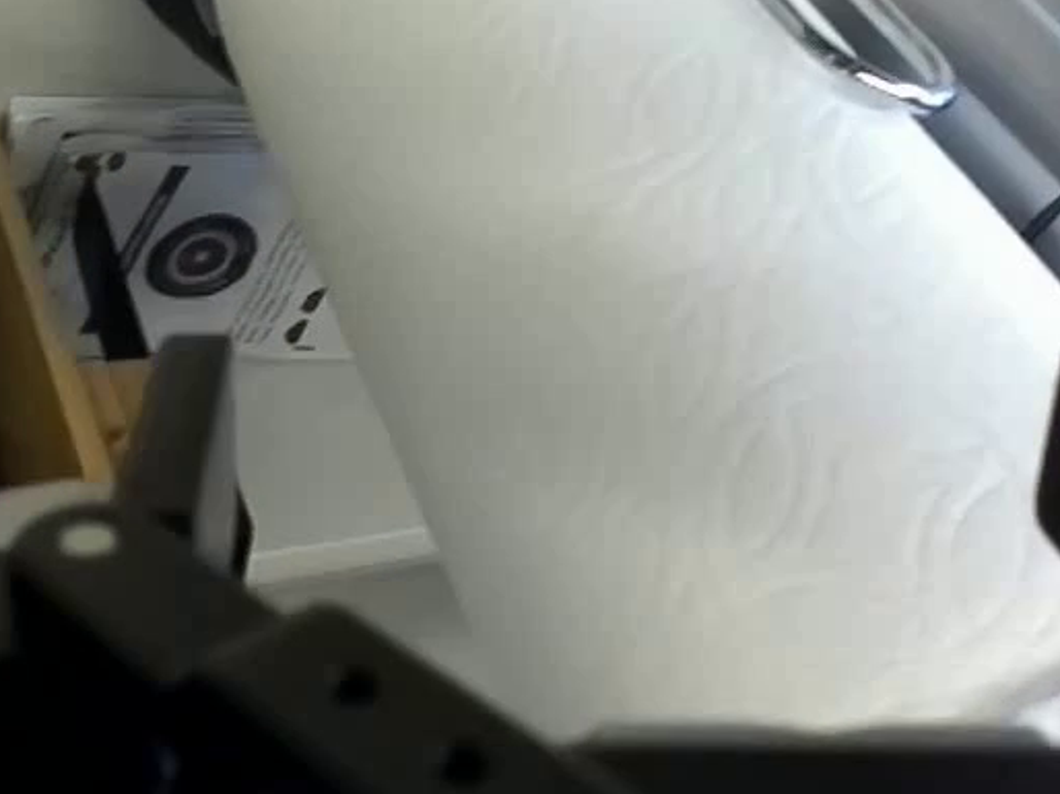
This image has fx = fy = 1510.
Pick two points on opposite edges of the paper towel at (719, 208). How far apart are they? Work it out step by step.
Real size ≈ 12.7 cm
Opposite edges: (360, 360), (915, 126)
Apparent size = sqrt((915 - 360)^2 + (360 - 126)^2) = 602 px
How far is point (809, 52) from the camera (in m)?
0.311
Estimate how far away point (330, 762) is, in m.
0.084
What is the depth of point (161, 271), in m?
0.569
